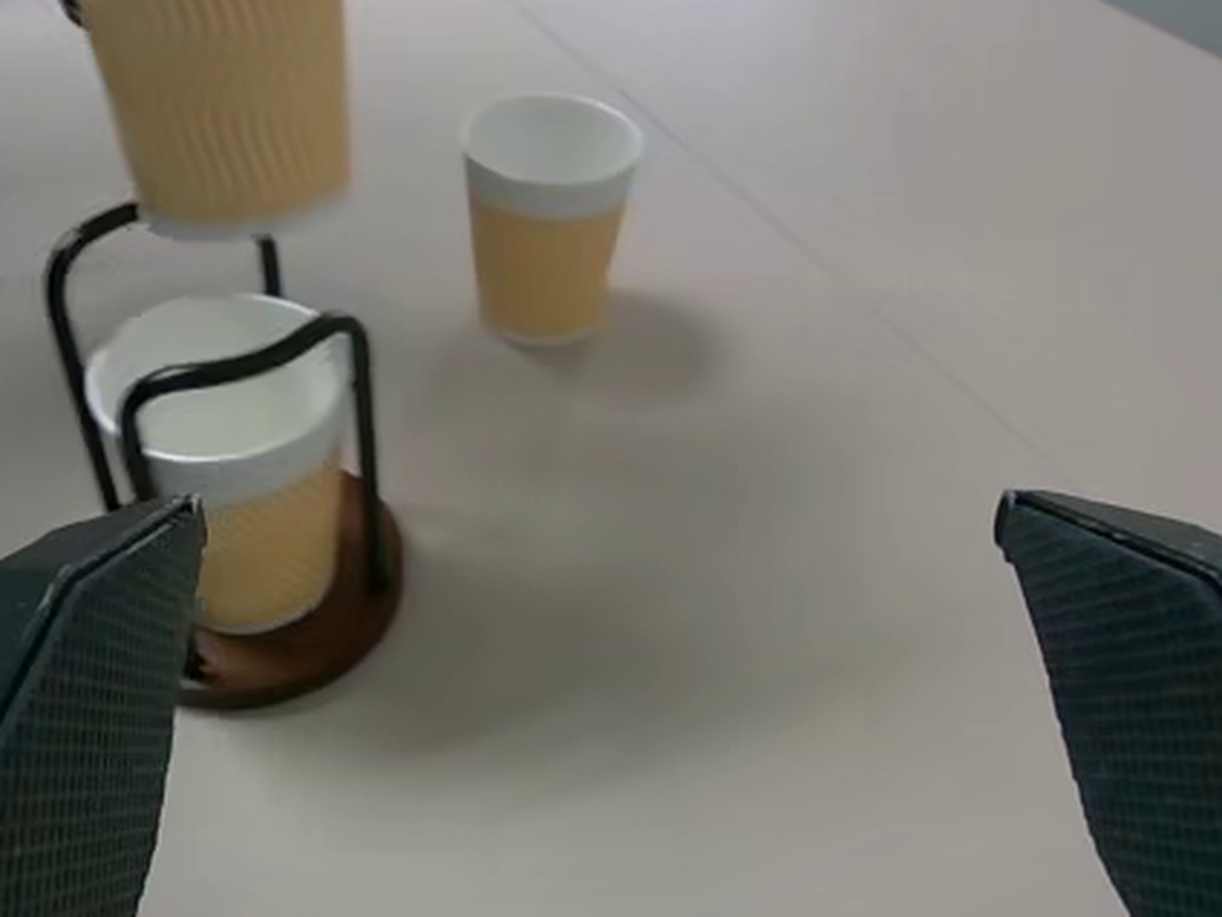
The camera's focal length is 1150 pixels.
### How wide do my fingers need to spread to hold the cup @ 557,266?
5.6cm

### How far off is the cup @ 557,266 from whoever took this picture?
43.9cm

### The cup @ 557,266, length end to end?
9.9cm

